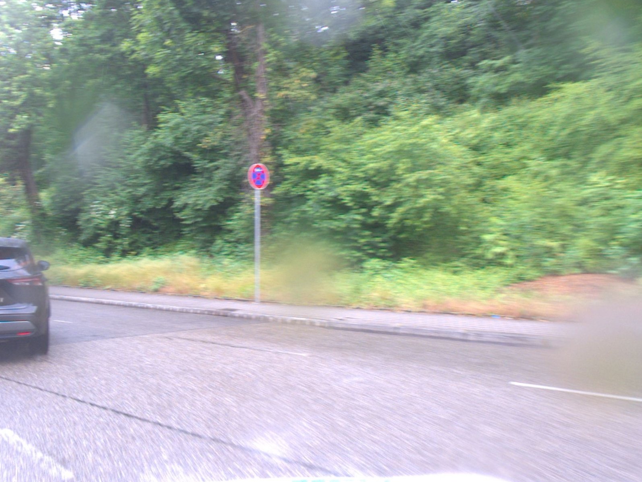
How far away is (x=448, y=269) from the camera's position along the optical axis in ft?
53.4

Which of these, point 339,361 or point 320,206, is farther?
point 320,206

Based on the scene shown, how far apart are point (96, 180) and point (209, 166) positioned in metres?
8.79

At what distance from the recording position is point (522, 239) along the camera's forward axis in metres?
16.0

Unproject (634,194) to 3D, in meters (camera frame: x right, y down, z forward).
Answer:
(6.72, -0.95, 14.09)

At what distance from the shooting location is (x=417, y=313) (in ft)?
43.1

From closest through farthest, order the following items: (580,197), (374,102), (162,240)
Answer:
1. (580,197)
2. (162,240)
3. (374,102)

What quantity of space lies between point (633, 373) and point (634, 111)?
11417 millimetres

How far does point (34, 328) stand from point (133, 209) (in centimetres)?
1777

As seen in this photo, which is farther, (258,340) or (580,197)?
(580,197)

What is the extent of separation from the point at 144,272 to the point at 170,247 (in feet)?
21.5

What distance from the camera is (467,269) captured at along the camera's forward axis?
1586 centimetres

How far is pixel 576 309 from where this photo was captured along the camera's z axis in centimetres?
1162

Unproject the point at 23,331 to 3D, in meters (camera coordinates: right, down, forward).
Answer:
(-3.63, 1.05, 7.89)

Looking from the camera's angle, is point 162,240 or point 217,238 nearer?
point 217,238

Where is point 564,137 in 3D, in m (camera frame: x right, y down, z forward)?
(6.69, -2.71, 18.02)

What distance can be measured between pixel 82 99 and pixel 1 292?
31358mm

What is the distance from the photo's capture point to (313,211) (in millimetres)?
17619

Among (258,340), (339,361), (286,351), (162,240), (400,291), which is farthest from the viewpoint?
(162,240)

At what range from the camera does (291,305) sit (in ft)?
50.5

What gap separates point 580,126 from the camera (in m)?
17.1

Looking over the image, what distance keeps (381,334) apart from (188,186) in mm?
14826

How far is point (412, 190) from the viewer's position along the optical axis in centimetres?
1571
